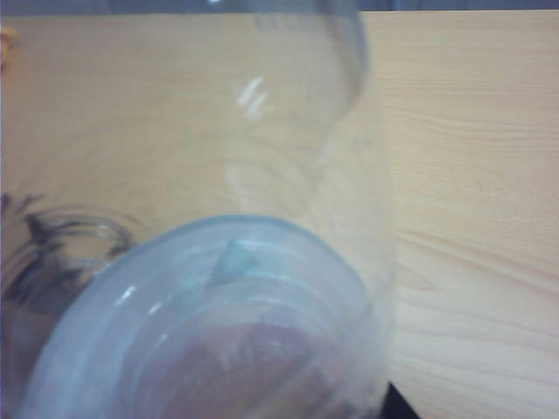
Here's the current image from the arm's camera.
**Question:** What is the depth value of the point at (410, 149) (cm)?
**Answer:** It's 27.9 centimeters away.

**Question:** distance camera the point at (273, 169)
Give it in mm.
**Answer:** It's about 320 millimeters away.

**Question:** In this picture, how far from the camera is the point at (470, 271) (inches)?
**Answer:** Somewhere near 8.2 inches.

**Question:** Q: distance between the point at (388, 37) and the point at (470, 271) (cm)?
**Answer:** Roughly 27.8 centimeters in a straight line.

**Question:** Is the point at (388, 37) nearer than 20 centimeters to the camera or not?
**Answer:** No.

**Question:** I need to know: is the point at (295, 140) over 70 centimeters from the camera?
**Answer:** No.

